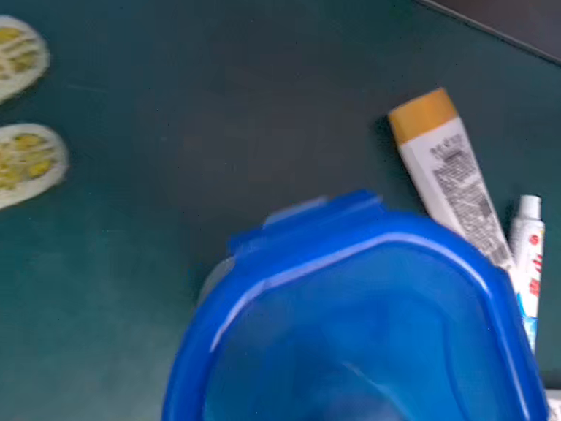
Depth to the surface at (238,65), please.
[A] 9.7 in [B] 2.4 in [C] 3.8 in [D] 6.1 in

A

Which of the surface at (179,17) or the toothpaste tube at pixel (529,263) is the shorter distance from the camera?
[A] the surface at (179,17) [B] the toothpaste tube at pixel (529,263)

A

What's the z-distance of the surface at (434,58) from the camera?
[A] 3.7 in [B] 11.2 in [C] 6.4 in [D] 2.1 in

B

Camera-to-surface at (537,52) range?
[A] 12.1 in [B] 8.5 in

A

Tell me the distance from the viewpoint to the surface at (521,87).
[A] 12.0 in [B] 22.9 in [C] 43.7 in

A

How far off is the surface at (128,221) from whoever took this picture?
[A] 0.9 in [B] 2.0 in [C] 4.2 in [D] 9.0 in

D

